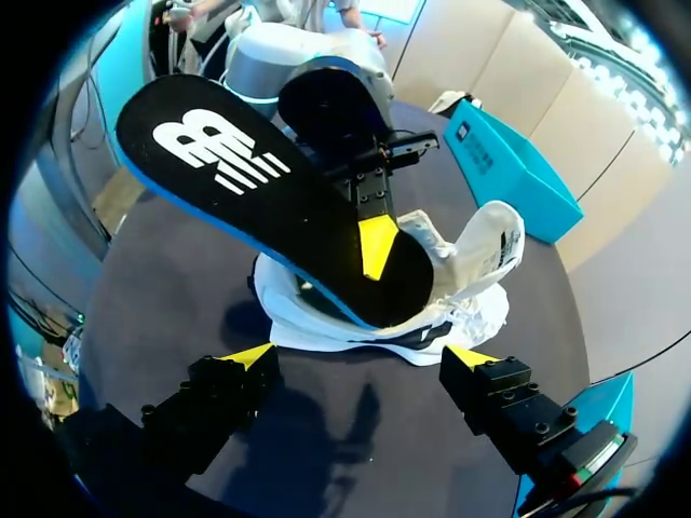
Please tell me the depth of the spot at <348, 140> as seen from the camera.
6.3 inches
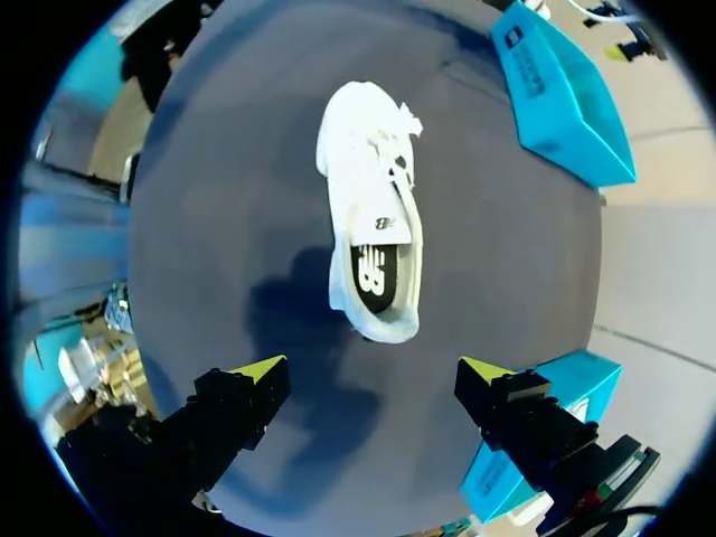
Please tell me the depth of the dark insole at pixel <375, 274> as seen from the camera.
7.7 inches
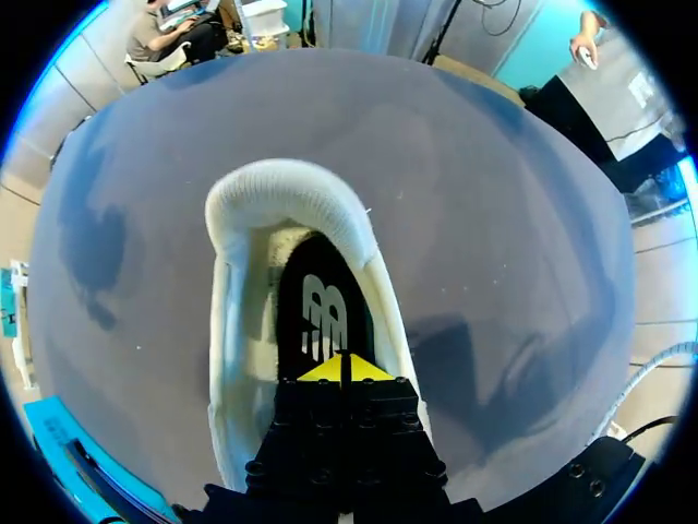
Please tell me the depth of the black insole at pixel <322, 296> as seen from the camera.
4.5 inches
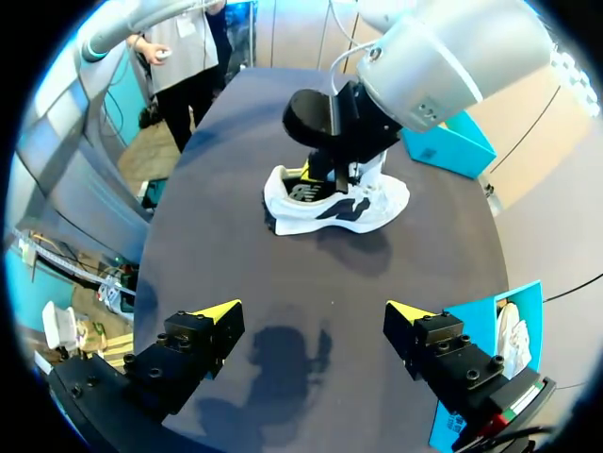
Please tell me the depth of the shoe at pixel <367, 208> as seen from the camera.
13.5 inches
